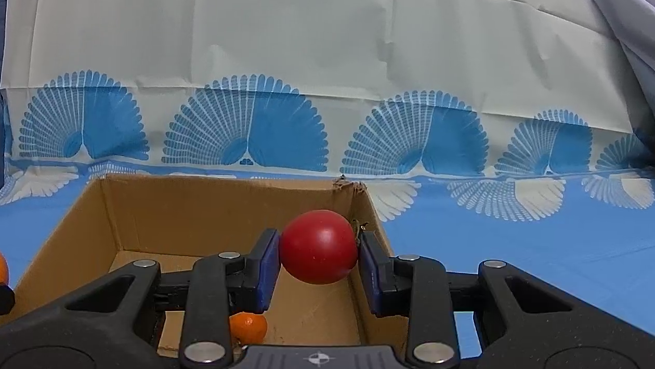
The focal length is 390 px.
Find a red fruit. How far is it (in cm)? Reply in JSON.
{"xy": [316, 246], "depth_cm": 13.1}
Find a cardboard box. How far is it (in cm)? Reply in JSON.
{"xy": [174, 220], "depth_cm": 40.0}
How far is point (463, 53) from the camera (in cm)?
64.0
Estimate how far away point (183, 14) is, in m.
0.577
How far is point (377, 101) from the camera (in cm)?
64.4
